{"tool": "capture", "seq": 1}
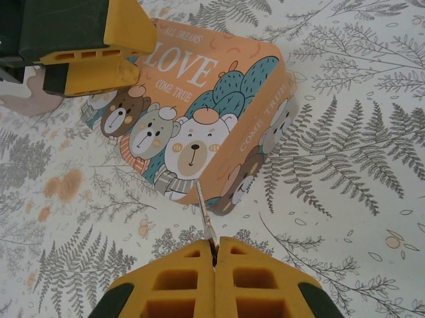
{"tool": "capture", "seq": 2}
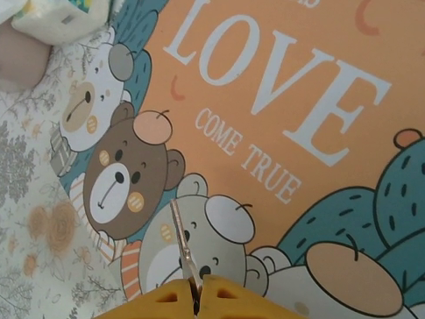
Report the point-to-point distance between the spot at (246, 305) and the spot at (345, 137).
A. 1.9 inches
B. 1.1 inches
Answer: A. 1.9 inches
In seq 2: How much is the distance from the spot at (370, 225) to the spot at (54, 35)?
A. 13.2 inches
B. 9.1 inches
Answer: A. 13.2 inches
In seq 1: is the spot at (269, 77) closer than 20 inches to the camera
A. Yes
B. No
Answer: A. Yes
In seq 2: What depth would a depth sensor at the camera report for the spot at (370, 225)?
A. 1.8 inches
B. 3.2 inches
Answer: B. 3.2 inches
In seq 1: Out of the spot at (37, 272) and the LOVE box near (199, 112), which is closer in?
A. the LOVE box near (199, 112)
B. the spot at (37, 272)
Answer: A. the LOVE box near (199, 112)
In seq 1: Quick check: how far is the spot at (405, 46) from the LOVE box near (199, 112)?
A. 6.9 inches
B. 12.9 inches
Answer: A. 6.9 inches
